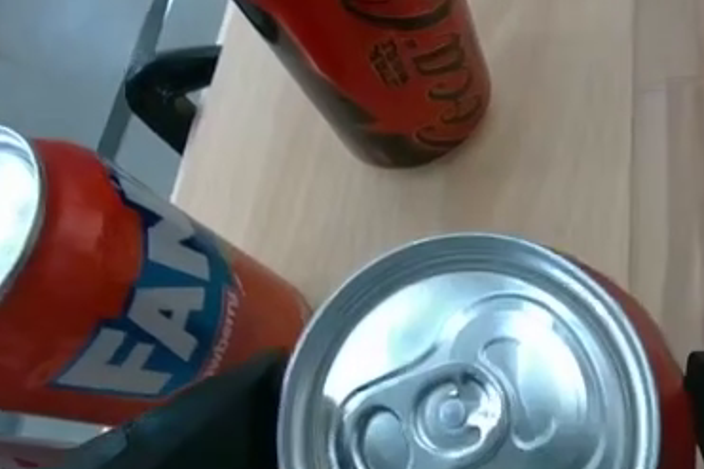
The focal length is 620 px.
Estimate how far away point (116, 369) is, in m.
0.14
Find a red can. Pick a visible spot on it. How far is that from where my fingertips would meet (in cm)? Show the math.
Where the fingertips would meet: pixel (491, 375), depth ≈ 11.0 cm
Red can: pixel (46, 297), depth ≈ 12.4 cm
Ahead = object depth − fingertip depth = 12.4 − 11.0 = 1.4 cm
Right of the fingertips ≈ -8.9 cm
Down from the fingertips ≈ -1.3 cm
Distance = √(ahead² + right² + down²) = √(1.4² + (-8.9)² + (-1.3)²) = 9.1 cm
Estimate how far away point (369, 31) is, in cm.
17.3
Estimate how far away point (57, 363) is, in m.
0.13
